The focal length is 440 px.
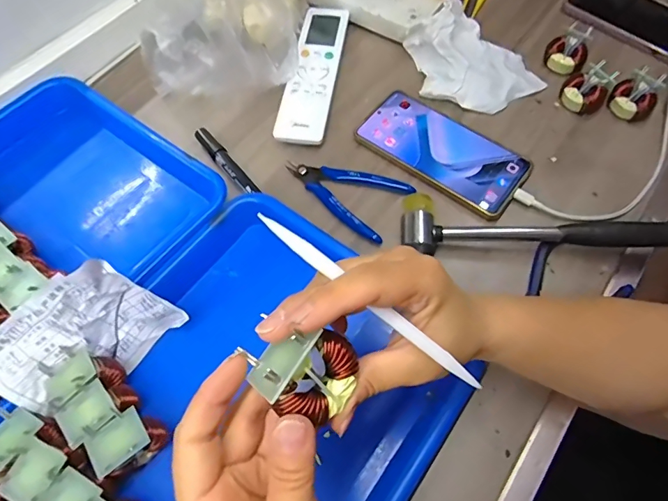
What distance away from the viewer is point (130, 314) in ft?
1.14

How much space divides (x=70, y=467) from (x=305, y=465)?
0.20 metres

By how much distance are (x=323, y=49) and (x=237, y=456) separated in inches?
16.28

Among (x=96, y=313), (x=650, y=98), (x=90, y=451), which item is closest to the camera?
(x=90, y=451)

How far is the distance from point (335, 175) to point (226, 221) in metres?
0.11

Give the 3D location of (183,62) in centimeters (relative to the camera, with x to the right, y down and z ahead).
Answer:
(-13.7, -17.3, 41.4)

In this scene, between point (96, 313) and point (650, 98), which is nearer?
point (96, 313)

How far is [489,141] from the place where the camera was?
421 millimetres

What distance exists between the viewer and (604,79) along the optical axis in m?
0.42

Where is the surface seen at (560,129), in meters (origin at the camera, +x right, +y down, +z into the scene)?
(0.232, -0.123, 0.433)

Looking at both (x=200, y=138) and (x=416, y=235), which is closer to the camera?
(x=416, y=235)

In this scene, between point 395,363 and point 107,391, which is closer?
point 395,363

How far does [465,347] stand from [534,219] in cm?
22.1

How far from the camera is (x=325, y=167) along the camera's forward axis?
42.4 cm

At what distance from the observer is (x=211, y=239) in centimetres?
37.7

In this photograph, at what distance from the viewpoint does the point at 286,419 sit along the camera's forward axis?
0.590ft

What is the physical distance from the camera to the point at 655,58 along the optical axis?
0.47 meters

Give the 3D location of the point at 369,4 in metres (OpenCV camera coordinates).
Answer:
(0.041, -0.278, 0.494)

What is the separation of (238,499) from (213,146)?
33.1cm

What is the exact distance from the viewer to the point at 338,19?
1.633 feet

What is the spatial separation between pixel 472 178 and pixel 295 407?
0.972ft

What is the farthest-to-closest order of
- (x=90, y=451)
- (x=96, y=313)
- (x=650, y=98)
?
(x=650, y=98)
(x=96, y=313)
(x=90, y=451)

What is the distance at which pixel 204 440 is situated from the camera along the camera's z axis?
7.44 inches
